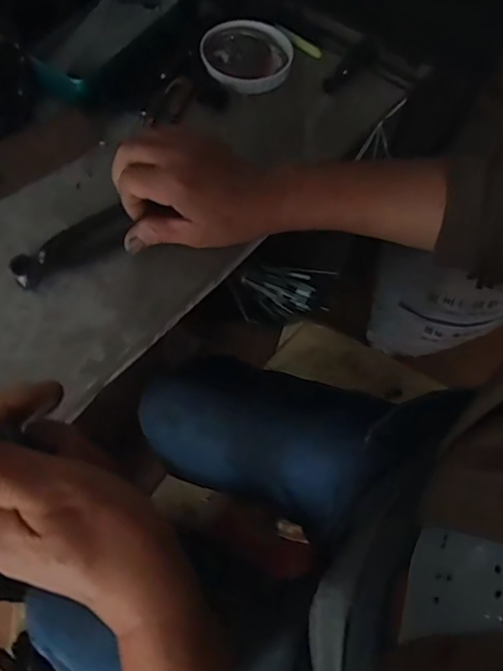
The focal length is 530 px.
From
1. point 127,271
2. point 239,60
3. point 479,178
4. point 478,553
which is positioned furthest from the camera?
point 239,60

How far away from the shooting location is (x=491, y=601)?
231 millimetres

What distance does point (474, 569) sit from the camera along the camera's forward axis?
0.25 meters

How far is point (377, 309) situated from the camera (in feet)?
4.05

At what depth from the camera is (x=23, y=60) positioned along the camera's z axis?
1.638ft

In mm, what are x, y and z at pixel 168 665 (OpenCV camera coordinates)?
(-33, 132, 213)

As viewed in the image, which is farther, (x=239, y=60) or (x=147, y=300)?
(x=239, y=60)

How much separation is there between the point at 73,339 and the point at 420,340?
38.02 inches

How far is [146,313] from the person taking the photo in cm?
41.5

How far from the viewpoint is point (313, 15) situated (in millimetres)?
581

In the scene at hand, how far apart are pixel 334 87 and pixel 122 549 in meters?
0.47

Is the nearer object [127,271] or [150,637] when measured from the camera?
[150,637]

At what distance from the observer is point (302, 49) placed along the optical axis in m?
0.55

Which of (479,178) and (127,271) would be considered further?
(127,271)

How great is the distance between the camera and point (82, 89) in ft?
1.55

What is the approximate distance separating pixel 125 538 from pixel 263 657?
1.014 ft

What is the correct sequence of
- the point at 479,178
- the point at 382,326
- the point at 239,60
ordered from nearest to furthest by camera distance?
1. the point at 479,178
2. the point at 239,60
3. the point at 382,326

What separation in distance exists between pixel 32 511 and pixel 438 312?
1.06 metres

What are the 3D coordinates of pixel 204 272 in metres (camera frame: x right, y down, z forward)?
(-0.038, -0.052, 0.436)

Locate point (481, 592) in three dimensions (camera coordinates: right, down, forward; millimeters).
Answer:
(104, 116, 240)

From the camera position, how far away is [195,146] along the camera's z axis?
0.42 meters

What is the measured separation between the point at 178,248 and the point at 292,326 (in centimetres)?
85.5

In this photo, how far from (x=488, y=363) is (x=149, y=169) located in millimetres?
1057
